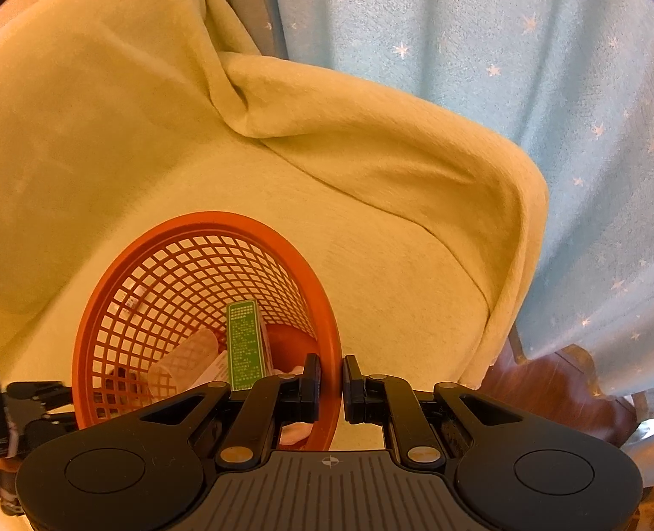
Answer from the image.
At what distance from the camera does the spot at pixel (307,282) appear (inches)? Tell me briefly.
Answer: 5.3 inches.
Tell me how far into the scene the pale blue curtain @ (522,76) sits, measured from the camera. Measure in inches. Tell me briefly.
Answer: Estimated at 11.0 inches.
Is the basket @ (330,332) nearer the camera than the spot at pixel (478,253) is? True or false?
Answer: True.
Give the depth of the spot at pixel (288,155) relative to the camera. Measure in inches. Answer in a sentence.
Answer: It's roughly 18.1 inches from the lens.
